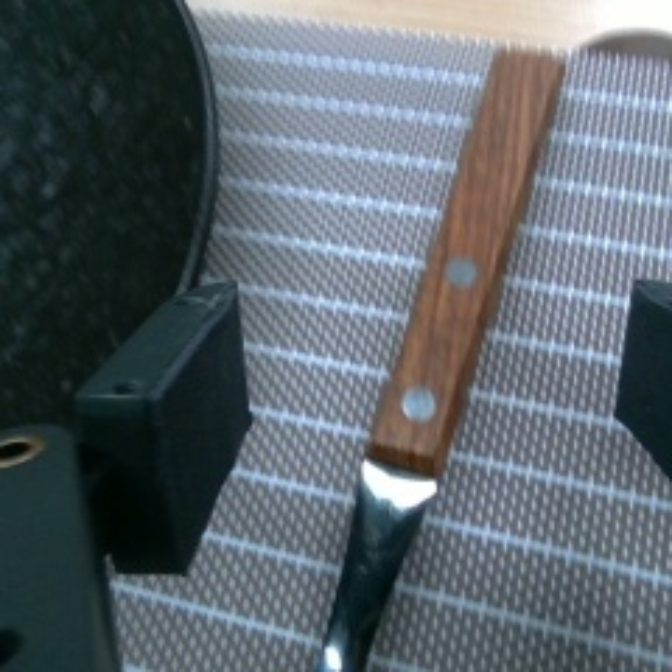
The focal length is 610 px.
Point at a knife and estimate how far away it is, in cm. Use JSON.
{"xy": [424, 401], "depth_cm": 10.3}
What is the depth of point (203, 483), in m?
0.080
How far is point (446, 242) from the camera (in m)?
0.116
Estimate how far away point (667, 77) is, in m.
0.142
